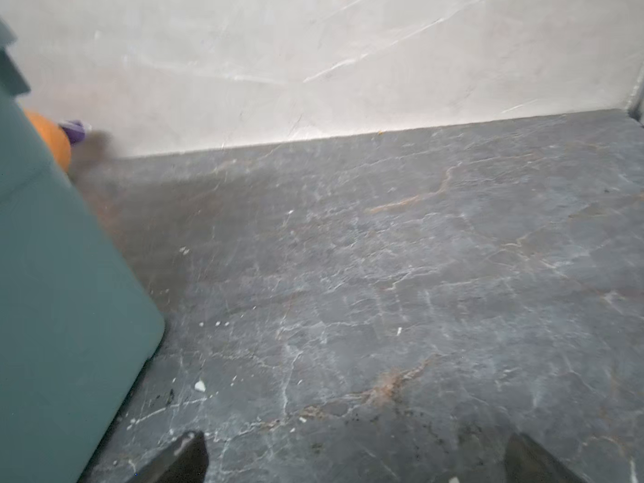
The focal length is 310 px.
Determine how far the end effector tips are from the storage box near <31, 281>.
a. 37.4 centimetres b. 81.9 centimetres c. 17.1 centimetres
c
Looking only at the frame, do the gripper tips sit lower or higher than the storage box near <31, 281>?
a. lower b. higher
a
